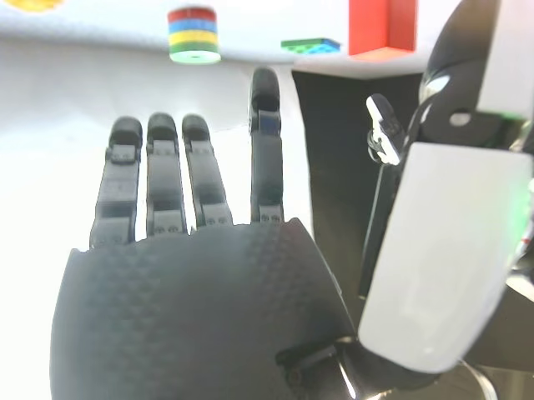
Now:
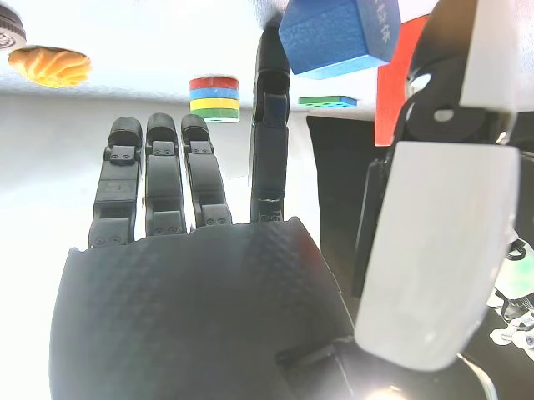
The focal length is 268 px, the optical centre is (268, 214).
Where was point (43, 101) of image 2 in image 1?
[20, 44]
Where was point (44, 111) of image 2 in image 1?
[22, 55]
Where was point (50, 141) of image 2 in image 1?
[30, 86]
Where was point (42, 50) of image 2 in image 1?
out of view
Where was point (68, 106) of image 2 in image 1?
[46, 50]
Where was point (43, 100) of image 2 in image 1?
[20, 43]
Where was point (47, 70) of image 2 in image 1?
out of view
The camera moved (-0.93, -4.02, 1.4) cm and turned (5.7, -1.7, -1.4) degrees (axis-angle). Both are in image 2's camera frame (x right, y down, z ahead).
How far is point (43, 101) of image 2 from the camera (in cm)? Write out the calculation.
In image 1: (20, 44)
Lens distortion: too large to triangulate
Estimated depth ≈ 29.1 cm
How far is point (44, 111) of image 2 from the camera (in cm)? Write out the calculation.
In image 1: (22, 55)
Lens distortion: too large to triangulate
Estimated depth ≈ 29.3 cm
